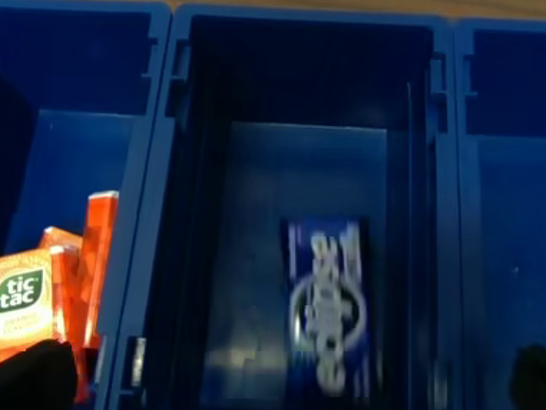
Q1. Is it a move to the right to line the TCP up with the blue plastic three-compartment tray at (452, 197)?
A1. yep

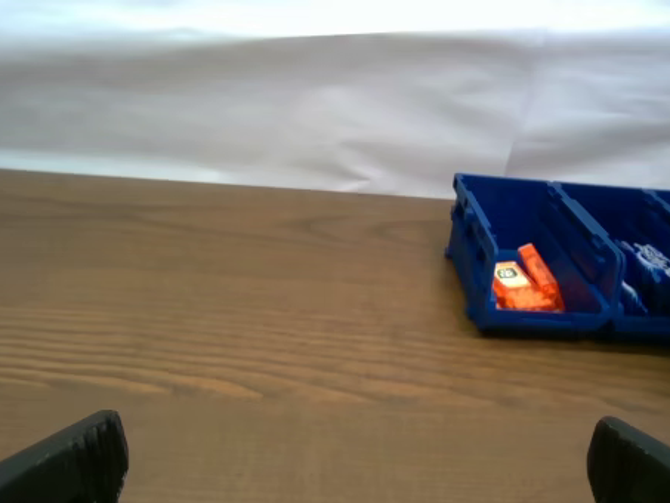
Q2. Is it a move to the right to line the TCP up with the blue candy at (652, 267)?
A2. yep

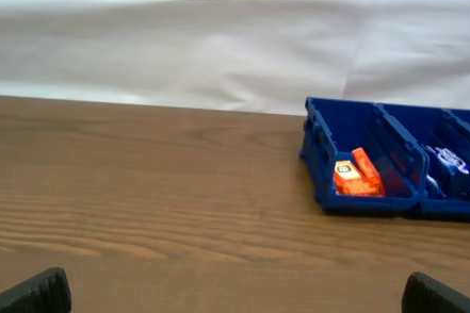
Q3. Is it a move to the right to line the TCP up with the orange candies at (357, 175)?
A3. yep

